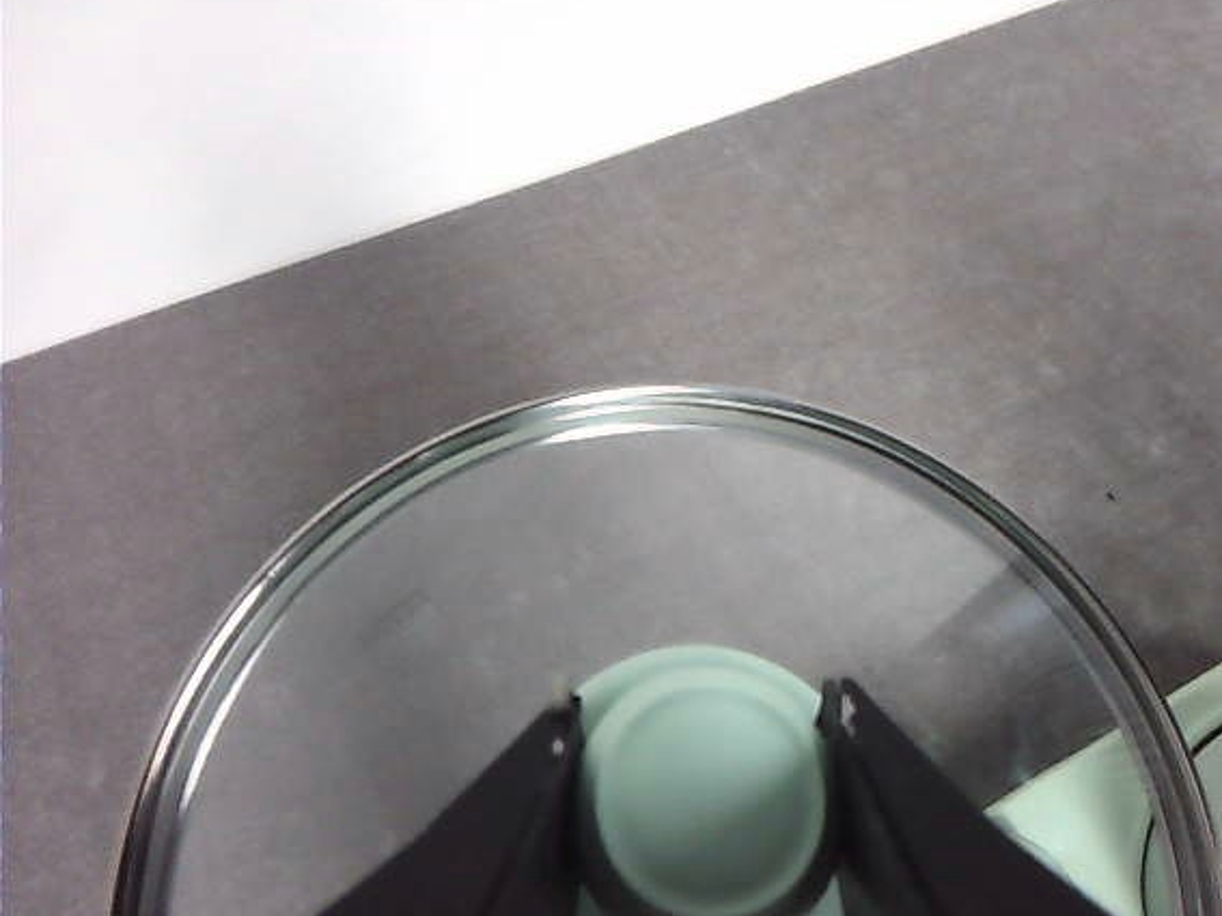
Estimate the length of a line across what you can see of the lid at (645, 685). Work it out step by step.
True size: about 15.0 cm
Edge pixels: (180, 692), (1147, 678)
Size in pixels = sqrt((1147 - 180)^2 + (692 - 678)^2) = 967 px
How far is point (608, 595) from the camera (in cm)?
40.6
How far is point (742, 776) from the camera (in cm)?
10.3
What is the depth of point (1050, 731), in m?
0.387
